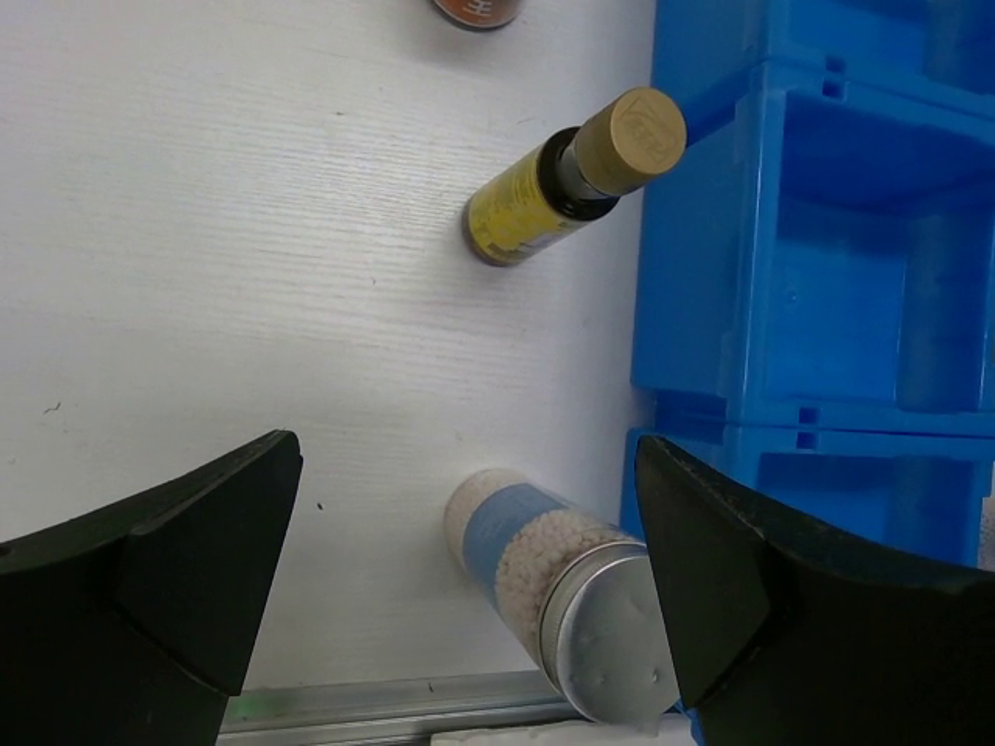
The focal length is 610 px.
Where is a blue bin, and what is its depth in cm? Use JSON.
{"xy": [816, 268], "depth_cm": 39.4}
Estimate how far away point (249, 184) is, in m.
0.297
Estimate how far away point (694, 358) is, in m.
0.298
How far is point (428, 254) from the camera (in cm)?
32.3
